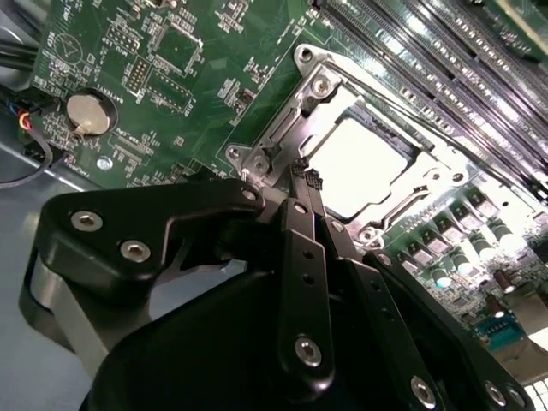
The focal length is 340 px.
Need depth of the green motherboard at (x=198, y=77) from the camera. 14.9 centimetres.
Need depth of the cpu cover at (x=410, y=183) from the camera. 16.2 centimetres.
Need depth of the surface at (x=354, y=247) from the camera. 11.7 centimetres.
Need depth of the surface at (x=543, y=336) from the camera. 18.2 centimetres.
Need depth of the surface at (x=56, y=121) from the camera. 16.6 centimetres.
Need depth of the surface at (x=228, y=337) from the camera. 6.8 centimetres.
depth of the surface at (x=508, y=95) 14.0 centimetres.
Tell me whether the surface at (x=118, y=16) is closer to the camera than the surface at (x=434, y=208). Yes.
